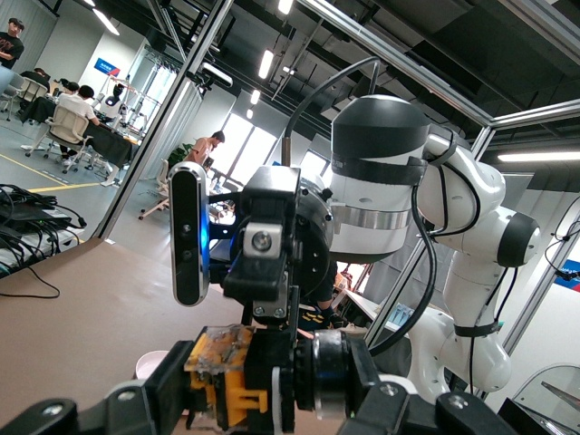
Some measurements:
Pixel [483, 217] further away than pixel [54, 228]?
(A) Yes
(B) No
(B)
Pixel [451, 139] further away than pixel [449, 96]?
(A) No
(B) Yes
(A)
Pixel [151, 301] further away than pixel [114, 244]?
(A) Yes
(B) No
(B)
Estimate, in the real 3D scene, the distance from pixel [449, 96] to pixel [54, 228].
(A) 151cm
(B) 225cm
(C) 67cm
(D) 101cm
(A)
